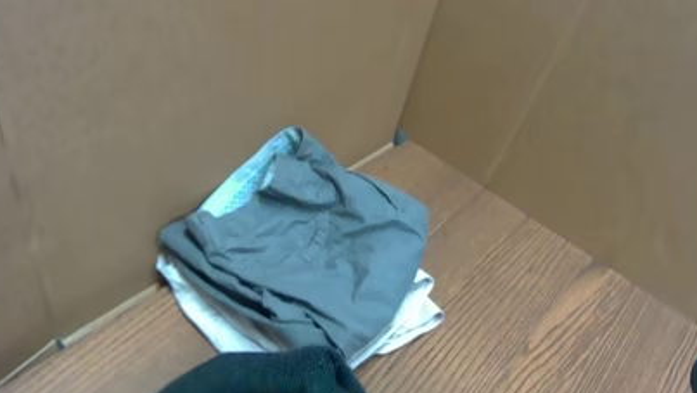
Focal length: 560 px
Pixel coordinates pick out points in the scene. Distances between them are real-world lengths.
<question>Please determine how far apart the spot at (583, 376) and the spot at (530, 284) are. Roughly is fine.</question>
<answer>Approx. 0.16 m</answer>
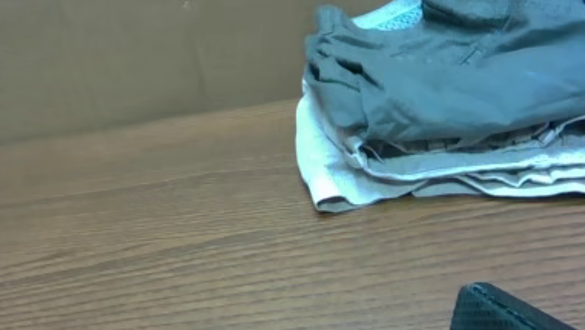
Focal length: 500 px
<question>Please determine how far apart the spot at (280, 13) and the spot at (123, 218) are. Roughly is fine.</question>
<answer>Approx. 0.31 m</answer>
